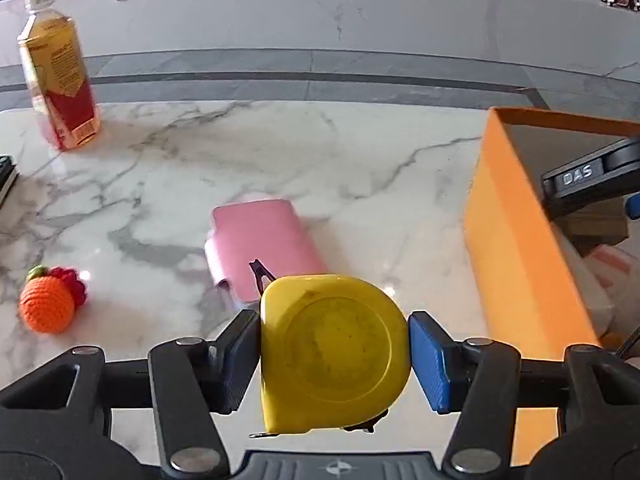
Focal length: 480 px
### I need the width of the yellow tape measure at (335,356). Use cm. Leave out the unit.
4.0

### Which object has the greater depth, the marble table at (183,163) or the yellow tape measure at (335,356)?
marble table

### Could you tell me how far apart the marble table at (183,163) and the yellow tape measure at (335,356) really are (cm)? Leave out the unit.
37.2

